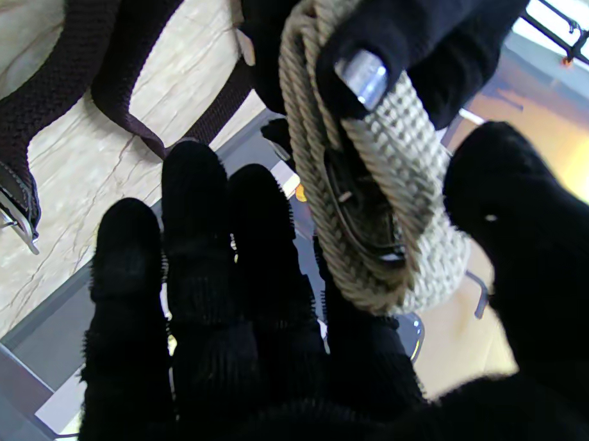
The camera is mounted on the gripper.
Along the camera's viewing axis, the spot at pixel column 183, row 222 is 9 cm out.
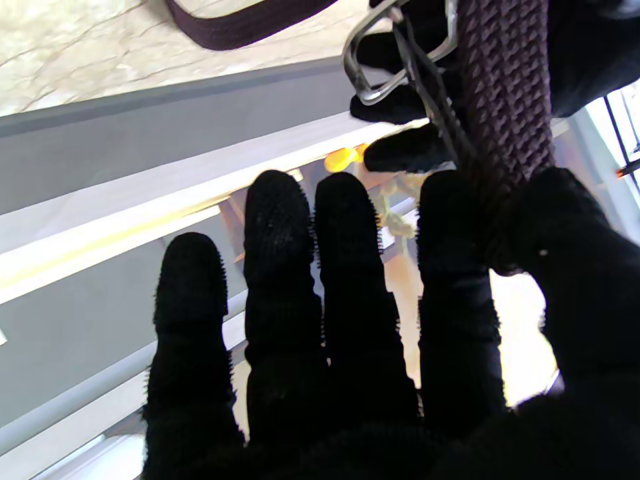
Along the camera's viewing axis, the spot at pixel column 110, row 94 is 40 cm out.
